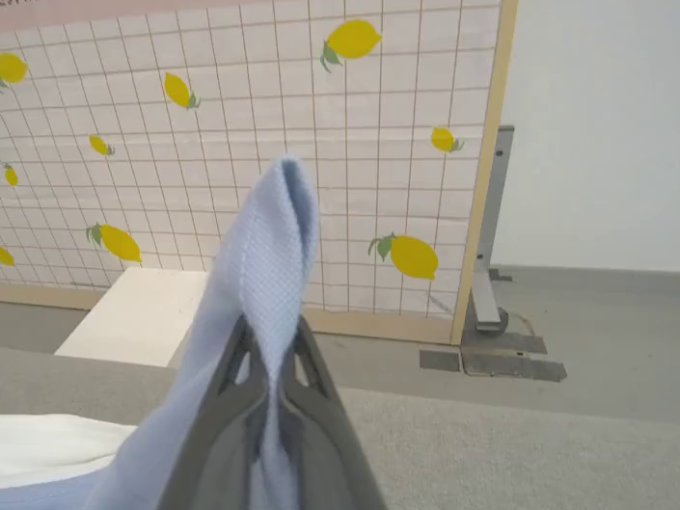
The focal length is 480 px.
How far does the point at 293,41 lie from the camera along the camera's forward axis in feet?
2.274

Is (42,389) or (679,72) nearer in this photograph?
(42,389)

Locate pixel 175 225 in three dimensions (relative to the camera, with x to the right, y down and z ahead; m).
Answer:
(-0.317, -0.059, 0.888)

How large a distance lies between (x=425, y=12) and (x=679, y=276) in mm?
744

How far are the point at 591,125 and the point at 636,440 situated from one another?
655mm

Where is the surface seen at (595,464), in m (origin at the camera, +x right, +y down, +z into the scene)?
(0.177, 0.147, 0.356)

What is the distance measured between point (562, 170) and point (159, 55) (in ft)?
2.379

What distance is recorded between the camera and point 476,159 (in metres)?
0.758

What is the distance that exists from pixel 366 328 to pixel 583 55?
579mm

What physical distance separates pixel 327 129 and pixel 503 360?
1.752 ft

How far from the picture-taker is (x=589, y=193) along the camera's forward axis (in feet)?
3.137

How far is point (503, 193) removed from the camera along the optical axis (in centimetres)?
97.1

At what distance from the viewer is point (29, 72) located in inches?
29.47

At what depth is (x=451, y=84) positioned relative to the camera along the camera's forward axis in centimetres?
70.5

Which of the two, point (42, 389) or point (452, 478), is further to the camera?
point (42, 389)

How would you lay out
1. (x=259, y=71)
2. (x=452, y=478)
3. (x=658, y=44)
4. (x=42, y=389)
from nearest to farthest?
(x=452, y=478)
(x=42, y=389)
(x=259, y=71)
(x=658, y=44)

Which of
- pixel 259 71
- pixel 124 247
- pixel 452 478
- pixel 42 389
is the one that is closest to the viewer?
pixel 452 478

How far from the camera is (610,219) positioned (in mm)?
979

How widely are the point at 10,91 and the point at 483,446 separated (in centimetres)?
91.0

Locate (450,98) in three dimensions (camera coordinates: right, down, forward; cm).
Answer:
(15.2, -21.9, 71.6)

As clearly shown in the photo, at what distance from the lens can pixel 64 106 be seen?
77.6 cm

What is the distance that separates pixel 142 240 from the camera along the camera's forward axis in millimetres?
919
